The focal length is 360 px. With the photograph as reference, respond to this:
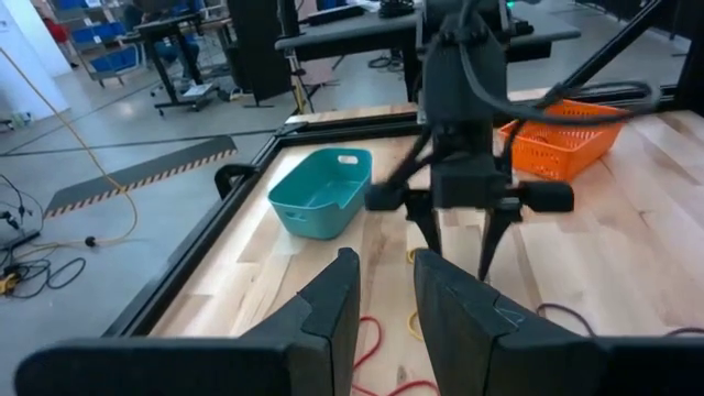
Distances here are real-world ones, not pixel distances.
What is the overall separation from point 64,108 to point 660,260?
265.28 inches

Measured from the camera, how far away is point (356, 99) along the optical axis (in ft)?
11.390

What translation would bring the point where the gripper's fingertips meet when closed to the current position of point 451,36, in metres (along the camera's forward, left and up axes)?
(0.141, -0.058, 0.135)

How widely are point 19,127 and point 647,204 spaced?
23.364 ft

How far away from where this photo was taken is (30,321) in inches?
69.15

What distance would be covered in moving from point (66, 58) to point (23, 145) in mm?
1888

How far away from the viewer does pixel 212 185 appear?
265.7 cm

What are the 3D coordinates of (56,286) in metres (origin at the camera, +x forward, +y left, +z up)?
(1.952, 1.651, -0.471)

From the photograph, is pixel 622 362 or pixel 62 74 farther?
pixel 62 74

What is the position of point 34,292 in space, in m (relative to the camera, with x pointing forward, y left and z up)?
(1.948, 1.768, -0.500)

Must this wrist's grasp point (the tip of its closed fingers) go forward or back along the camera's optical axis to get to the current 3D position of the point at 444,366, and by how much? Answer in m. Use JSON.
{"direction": "back", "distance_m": 0.030}

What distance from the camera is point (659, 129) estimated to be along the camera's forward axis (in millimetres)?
550

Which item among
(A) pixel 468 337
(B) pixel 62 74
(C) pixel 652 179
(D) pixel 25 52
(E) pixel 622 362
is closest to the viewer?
(E) pixel 622 362

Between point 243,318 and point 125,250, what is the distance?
216.7 cm

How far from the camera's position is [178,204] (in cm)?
249.8

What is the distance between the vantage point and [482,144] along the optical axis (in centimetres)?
28.4

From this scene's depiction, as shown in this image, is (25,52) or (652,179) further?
(25,52)

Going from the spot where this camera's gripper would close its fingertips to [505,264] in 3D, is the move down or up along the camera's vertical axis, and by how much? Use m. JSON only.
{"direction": "down", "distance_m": 0.048}

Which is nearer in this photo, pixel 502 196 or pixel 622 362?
pixel 622 362

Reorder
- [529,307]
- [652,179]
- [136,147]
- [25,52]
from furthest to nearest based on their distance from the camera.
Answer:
[25,52] → [136,147] → [652,179] → [529,307]

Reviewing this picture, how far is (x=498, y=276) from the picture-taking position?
0.368 m

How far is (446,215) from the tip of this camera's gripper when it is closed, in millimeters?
373

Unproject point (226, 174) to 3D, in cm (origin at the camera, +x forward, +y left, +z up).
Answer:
(63.0, 22.8, 4.8)

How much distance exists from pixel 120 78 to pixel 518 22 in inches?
255.66

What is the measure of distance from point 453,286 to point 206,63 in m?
5.695

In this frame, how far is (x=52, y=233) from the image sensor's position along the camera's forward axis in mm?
2481

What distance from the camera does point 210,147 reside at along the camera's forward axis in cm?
327.9
